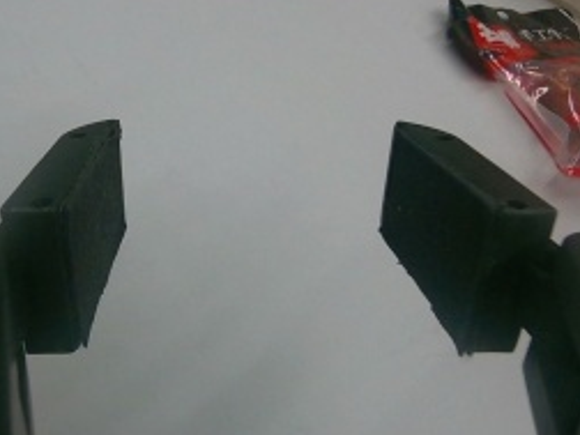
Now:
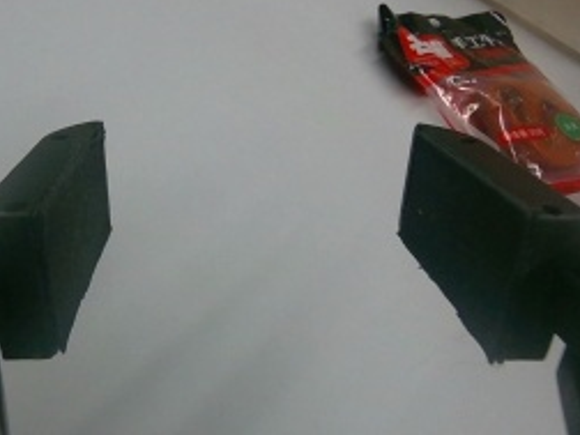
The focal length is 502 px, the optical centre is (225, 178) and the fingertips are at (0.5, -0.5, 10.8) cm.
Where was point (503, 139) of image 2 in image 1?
[572, 120]
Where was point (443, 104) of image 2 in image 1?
[511, 88]
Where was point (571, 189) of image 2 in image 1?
out of view
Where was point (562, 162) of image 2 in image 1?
out of view
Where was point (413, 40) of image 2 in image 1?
[482, 28]
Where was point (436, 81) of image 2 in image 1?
[505, 66]
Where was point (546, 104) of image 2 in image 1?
out of view
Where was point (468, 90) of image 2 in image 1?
[537, 75]
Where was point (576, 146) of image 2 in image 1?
out of view
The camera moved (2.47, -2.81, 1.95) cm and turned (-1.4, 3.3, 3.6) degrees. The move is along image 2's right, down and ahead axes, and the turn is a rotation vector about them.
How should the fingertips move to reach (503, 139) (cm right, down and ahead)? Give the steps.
Match in image 1: (572, 120)
Lens distortion: small
With the camera's turn undone = (572, 120) rotated by (1.4, -3.3, -3.6) degrees = (528, 90)
Shift in y = 90 - 139 = -49 px
Pixels from centre = 90 - 178 = -88 px
Depth = (focal length * move down - pixels from centre * move ahead) / shift = (502 * (-2.81) - (-88) * 1.95) / (-49) = (-1410.62 - (-171.6)) / (-49) = -1239.02 / (-49) = 25.3 cm
Right of the camera = (x - centre x) * depth / focal length = (503 - 225) * 25.3 / 502 = 14.0 cm
Down from the camera = (y - centre y) * depth / focal length = (139 - 178) * 25.3 / 502 = -2.0 cm
From the fingertips = (right, down, depth) - fingertips = (14.0, -2.0, 25.3) - (0.5, -0.5, 10.8) = (13.5, -1.5, 14.5) cm
Between the fingers? no
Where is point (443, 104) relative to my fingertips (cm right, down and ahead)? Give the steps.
Match in image 1: (511, 88)
Lens distortion: small
With the camera's turn undone = (511, 88) rotated by (1.4, -3.3, -3.6) degrees = (469, 62)
Shift in y = 62 - 104 = -42 px
Pixels from centre = 62 - 178 = -116 px
Depth = (focal length * move down - pixels from centre * move ahead) / shift = (502 * (-2.81) - (-116) * 1.95) / (-42) = (-1410.62 - (-226.2)) / (-42) = -1184.42 / (-42) = 28.2 cm
Right of the camera = (x - centre x) * depth / focal length = (443 - 225) * 28.2 / 502 = 12.2 cm
Down from the camera = (y - centre y) * depth / focal length = (104 - 178) * 28.2 / 502 = -4.2 cm
From the fingertips = (right, down, depth) - fingertips = (12.2, -4.2, 28.2) - (0.5, -0.5, 10.8) = (11.7, -3.7, 17.4) cm
Between the fingers? no
